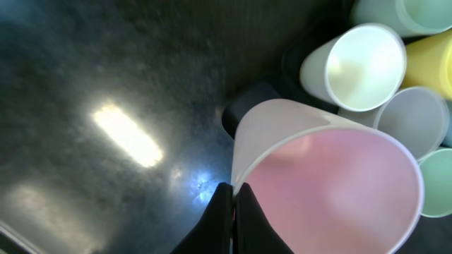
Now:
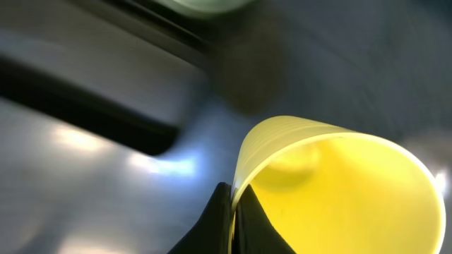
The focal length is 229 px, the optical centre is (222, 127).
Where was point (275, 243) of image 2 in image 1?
on the gripper
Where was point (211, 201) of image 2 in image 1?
on the gripper
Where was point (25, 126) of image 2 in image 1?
hidden
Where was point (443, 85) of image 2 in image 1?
out of view
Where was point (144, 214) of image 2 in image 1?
out of view
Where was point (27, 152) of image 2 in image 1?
hidden
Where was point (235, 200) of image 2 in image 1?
on the gripper
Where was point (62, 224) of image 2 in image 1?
out of view
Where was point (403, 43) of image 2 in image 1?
out of view
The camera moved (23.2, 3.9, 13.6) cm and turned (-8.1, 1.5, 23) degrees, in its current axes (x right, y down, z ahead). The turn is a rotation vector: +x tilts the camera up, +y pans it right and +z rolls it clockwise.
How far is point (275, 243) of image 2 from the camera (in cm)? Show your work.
Same point in image 1: it moves with the camera, so can't triangulate
Depth by eye ≈ 6.3 cm
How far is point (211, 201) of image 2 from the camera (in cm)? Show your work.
Same point in image 1: it moves with the camera, so can't triangulate
Depth by eye ≈ 8.3 cm
